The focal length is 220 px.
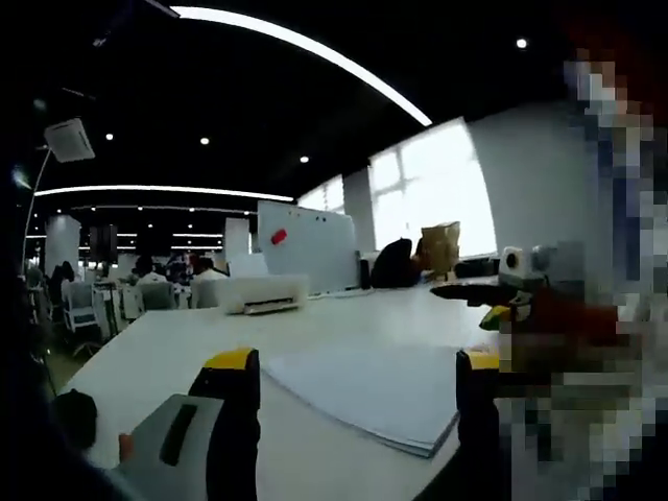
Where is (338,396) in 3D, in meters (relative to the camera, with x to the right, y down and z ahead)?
(-0.017, 0.169, 0.217)

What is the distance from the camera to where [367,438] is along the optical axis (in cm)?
13.6

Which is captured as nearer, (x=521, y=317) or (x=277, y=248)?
(x=521, y=317)

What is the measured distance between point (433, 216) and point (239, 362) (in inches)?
118.74

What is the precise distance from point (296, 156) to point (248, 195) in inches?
58.40

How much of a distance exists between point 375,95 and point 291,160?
1845 millimetres

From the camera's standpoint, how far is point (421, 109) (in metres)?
2.214

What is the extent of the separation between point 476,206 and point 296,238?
2182 millimetres

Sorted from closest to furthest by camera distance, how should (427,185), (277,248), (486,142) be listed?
(277,248) → (486,142) → (427,185)

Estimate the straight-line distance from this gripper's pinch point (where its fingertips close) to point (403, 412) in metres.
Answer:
0.129

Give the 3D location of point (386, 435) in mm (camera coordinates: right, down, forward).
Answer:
(29, 158, 138)

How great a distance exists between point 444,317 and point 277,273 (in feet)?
3.425

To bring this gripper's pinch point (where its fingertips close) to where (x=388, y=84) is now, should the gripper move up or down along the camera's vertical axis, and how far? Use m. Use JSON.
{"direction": "up", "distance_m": 1.756}

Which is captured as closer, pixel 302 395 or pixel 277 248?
pixel 302 395

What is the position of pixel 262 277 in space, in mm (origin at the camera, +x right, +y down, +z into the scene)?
(-377, 106, 860)

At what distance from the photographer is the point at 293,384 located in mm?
246

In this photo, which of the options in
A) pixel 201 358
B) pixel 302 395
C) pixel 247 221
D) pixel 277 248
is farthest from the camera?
pixel 247 221

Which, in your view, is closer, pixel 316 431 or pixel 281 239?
pixel 316 431

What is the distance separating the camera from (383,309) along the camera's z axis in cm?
75.4

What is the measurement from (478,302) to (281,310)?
0.781 meters

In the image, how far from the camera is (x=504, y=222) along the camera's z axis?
2.115 metres

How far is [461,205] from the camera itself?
2.528 m

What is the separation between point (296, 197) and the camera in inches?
196.69

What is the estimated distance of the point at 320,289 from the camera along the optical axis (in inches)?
60.53

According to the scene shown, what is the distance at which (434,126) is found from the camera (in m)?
2.714

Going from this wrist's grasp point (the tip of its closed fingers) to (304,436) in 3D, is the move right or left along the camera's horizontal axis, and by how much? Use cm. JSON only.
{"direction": "left", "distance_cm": 4.1}

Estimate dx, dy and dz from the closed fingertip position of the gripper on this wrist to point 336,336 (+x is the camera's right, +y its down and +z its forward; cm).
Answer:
(-3.5, 14.3, 35.0)
